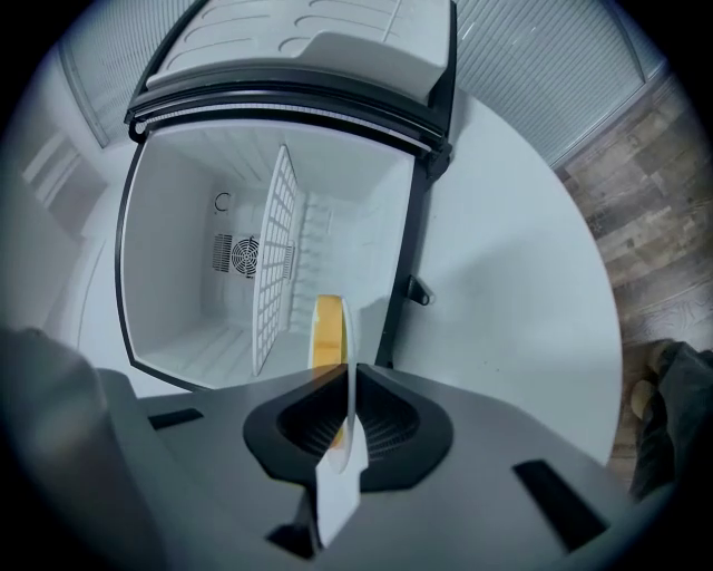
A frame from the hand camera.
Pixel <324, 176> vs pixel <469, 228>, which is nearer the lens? pixel <469, 228>
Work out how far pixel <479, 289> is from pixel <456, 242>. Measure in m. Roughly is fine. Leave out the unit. 0.06
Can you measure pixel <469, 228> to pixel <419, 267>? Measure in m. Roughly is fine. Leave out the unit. 0.09
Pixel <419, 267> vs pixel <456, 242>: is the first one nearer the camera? no
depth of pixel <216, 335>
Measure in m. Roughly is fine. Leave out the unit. 0.30
